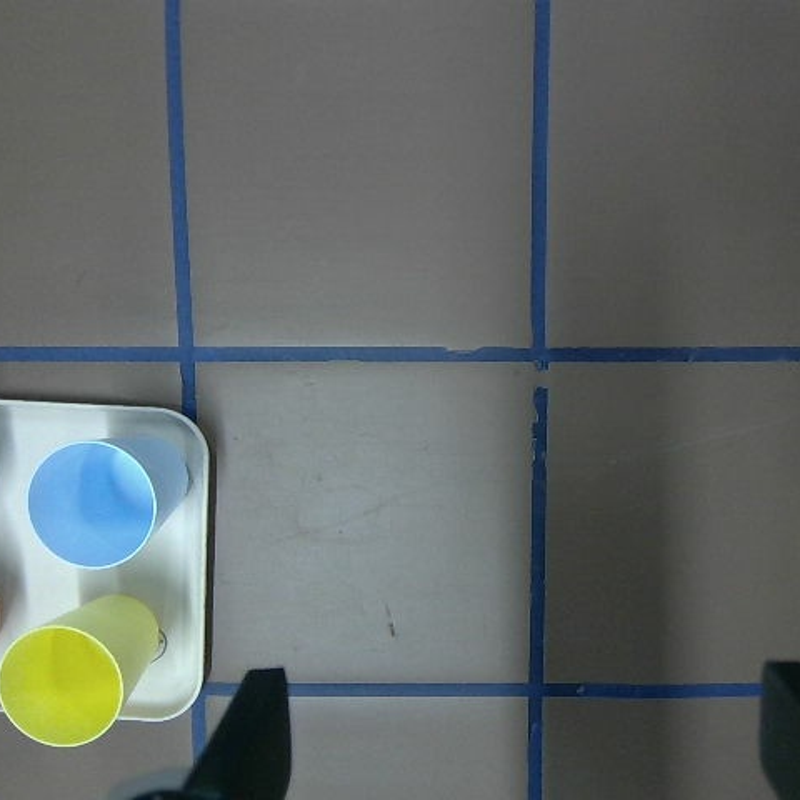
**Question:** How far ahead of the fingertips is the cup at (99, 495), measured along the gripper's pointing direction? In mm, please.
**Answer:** ~338 mm.

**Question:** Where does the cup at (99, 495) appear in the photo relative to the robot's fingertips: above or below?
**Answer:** Above.

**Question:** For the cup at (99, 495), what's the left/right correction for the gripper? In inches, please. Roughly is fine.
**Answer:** 10 in left.

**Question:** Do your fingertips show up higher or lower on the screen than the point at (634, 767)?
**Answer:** Higher.

